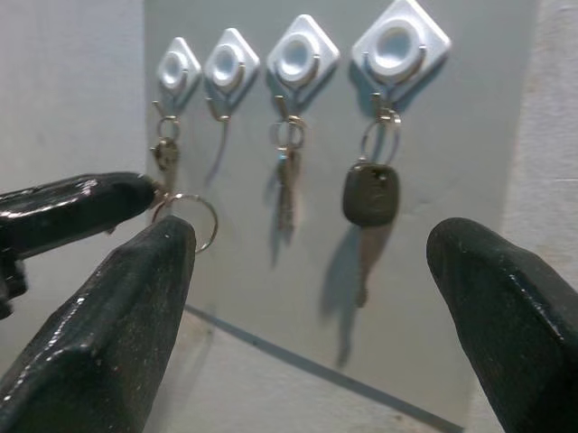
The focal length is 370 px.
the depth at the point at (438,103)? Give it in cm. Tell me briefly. The point at (438,103) lies at roughly 18.6cm from the camera.
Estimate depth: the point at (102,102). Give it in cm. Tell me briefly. From the viewpoint of this photo, the point at (102,102) is 38.9cm away.
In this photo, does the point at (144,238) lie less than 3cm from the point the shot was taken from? no
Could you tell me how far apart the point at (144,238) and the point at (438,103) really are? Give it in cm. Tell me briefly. The point at (144,238) and the point at (438,103) are 16.3cm apart.
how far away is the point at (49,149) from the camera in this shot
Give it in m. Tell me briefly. The range from the camera to the point at (49,149) is 0.489m.
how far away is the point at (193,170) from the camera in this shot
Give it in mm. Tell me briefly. Along the camera's viewing axis, the point at (193,170) is 301mm out.
